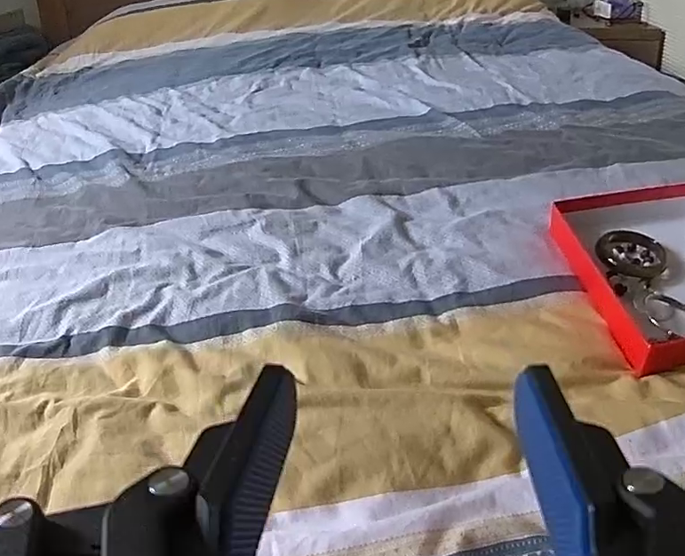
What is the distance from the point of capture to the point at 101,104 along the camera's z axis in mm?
1071

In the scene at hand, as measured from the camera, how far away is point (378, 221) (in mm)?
584

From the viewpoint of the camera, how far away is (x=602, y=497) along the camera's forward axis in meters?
0.07

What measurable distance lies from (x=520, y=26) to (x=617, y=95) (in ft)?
1.89

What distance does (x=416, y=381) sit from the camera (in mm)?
410

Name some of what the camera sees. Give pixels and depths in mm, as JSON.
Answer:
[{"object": "made bed", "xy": [255, 187], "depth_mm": 668}, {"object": "nightstand", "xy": [624, 36], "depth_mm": 1660}]

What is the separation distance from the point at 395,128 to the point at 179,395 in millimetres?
538

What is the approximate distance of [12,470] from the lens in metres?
0.36

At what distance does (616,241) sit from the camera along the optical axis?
50.3cm

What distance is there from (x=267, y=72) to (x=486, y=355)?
0.87 m

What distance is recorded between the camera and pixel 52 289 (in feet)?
1.76

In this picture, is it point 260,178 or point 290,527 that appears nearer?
point 290,527

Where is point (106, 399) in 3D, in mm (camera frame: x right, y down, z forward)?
(-192, 99, 407)

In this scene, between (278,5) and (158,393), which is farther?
(278,5)

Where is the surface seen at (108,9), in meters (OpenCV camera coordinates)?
(-0.905, -0.972, 1.735)

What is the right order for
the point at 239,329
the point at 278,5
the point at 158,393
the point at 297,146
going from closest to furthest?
the point at 158,393
the point at 239,329
the point at 297,146
the point at 278,5

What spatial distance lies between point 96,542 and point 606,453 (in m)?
0.09

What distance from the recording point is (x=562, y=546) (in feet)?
0.25
